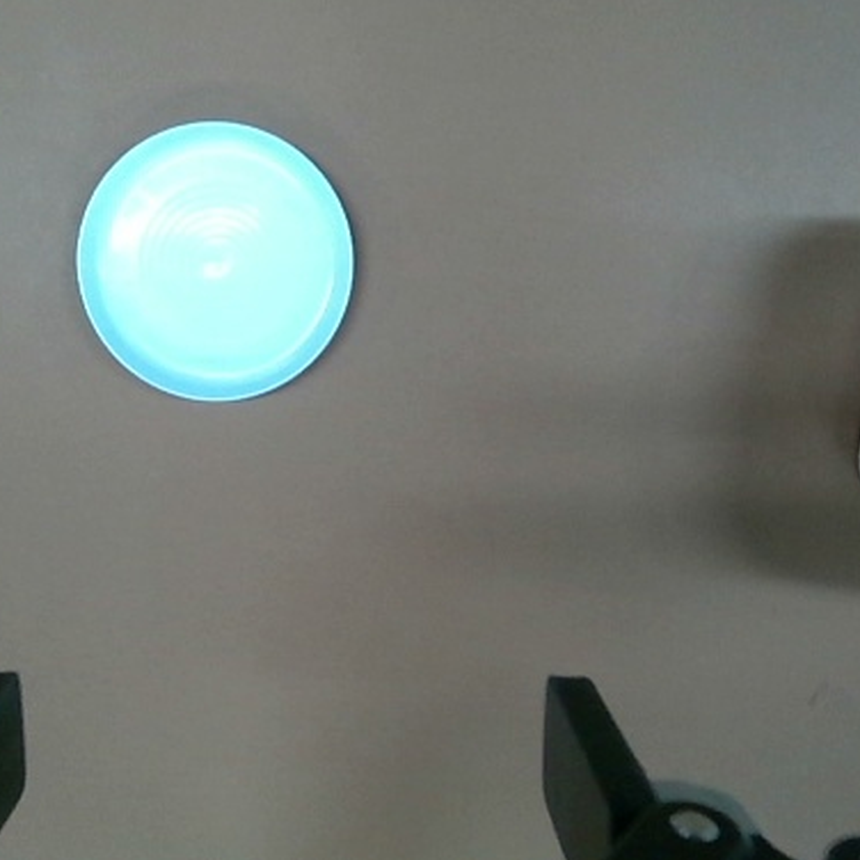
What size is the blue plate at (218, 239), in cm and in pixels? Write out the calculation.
True span ≈ 18.5 cm
Edge pixels: (216, 122), (216, 399)
Span in the image = 399 - 122 = 277 px
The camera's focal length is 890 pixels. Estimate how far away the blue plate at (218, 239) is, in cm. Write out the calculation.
Depth = focal length · true span / span in the image = 890 · 18.5 / 277 = 59.4 cm
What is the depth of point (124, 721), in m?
0.650
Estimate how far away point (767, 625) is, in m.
0.634
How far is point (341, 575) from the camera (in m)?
0.635
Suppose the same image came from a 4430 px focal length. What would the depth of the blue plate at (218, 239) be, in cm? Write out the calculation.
Depth = focal length · true span / span in the image = 4430 · 18.5 / 277 = 295.9 cm
